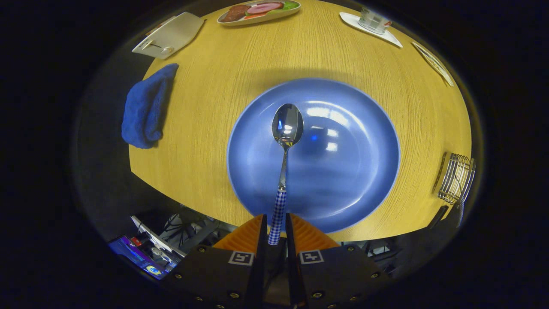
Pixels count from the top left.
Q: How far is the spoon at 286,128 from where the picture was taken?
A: The depth is 138 mm.
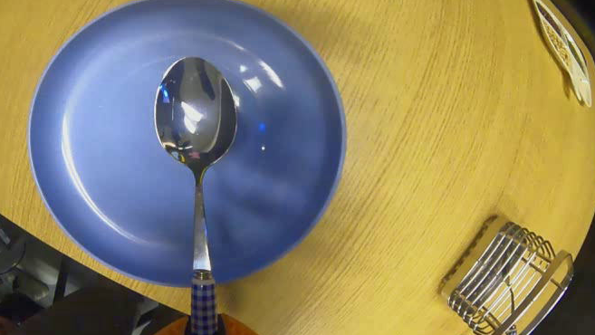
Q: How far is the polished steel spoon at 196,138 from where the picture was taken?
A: The depth is 151 mm.
